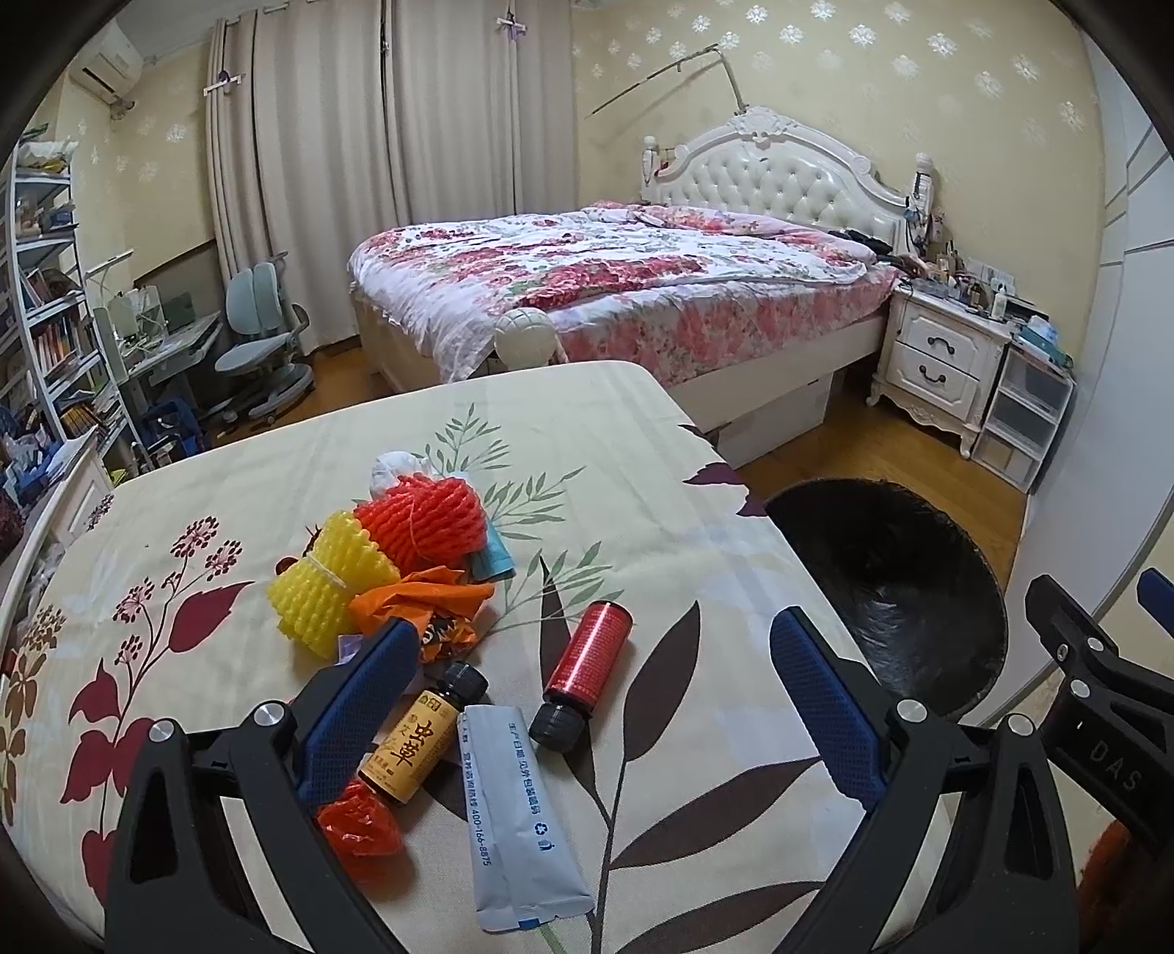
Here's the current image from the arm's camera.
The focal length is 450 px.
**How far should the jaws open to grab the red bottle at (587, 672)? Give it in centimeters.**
I'd say 2.3 centimeters.

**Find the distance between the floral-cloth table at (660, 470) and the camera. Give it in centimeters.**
Around 32.3 centimeters.

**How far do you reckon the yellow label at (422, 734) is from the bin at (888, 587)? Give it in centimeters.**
Estimated: 47.7 centimeters.

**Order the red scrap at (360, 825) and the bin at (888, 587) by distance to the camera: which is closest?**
The red scrap, by the look of it.

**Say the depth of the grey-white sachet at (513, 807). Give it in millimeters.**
Around 133 millimeters.

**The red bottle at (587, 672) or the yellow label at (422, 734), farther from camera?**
That's the red bottle.

